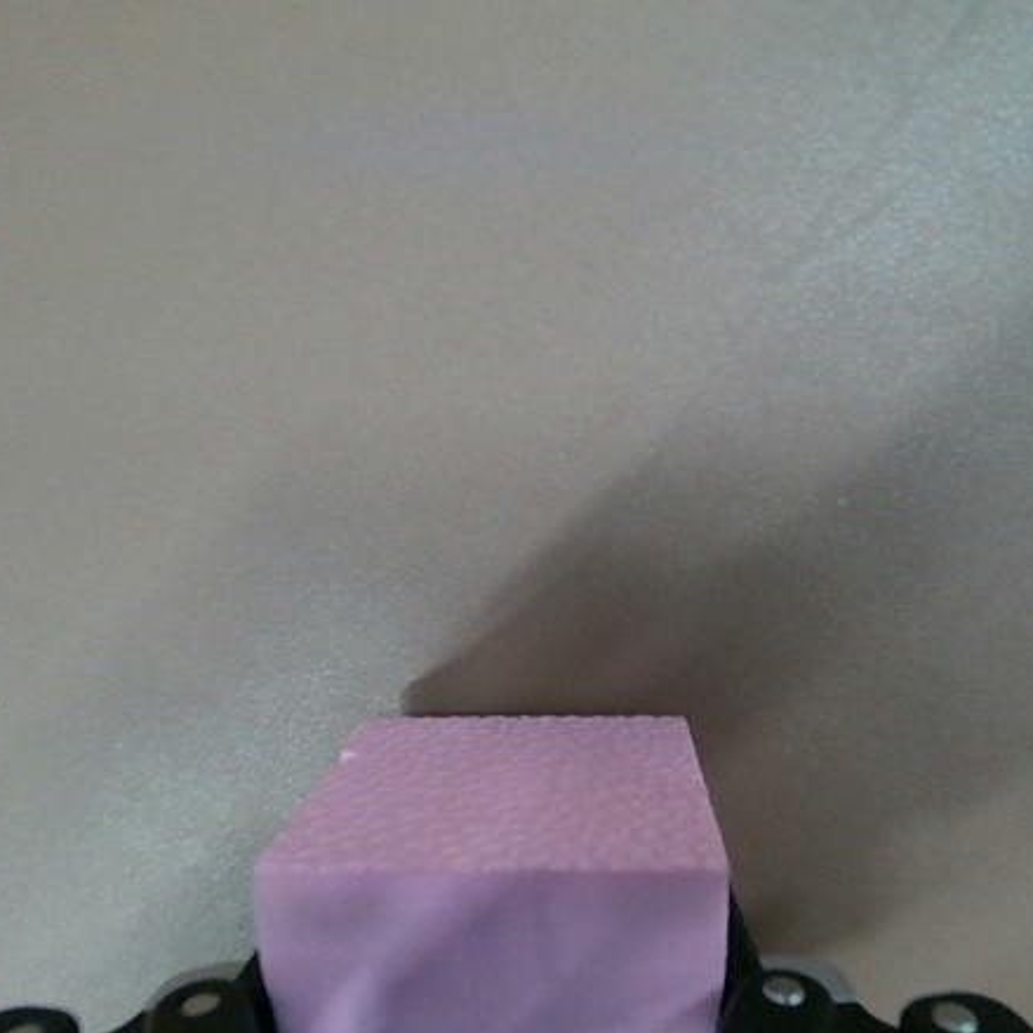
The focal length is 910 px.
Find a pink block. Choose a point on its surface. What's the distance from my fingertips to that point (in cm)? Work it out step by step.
Where the fingertips would meet: at (520, 899), depth ≈ 16.4 cm
Pink block: at (492, 895), depth ≈ 11.8 cm
Forward = object depth - fingertip depth = 11.8 - 16.4 = -4.6 cm
Right of the fingertips ≈ 0.0 cm
Down from the fingertips ≈ -1.7 cm
Total distance = √(forward² + right² + down²) = √((-4.6)² + 0.0² + (-1.7)²) = 4.9 cm
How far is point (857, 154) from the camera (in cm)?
14.8
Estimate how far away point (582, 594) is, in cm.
16.8
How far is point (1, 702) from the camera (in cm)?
19.1
